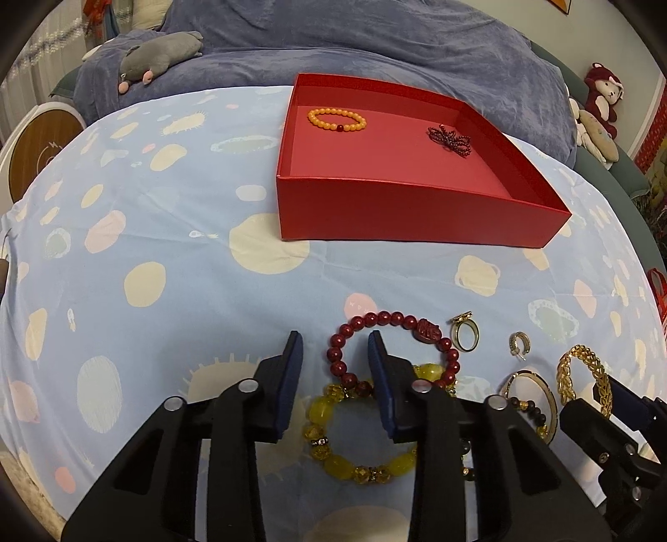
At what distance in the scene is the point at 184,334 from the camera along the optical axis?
11.9 centimetres

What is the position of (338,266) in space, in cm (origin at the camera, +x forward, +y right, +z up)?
(15.3, 0.3, 0.3)

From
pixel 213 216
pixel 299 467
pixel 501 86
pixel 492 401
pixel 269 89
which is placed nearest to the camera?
pixel 492 401

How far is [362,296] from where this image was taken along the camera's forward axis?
5.66 inches

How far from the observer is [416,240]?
167mm

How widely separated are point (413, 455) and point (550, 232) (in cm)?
21.1

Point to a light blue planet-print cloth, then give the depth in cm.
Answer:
[167, 233], 15.3 cm

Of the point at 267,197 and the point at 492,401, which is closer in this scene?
the point at 492,401

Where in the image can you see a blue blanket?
[374, 45]

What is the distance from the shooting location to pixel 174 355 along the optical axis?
11.2cm

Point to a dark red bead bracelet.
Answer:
(374,323)

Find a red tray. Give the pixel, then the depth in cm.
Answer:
[417,209], 14.2 cm

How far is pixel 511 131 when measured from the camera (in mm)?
680

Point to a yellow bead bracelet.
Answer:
[334,432]

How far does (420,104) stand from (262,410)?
375 mm

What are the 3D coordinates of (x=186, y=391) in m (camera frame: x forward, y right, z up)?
(0.103, -0.074, -0.060)

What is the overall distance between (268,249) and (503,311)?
162 mm

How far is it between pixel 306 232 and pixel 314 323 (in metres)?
0.055

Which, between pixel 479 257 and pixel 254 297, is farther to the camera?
pixel 479 257

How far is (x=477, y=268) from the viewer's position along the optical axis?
0.541 feet

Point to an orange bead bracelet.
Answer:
[337, 120]

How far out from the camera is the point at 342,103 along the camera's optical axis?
28.4 cm

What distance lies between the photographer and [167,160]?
203 mm
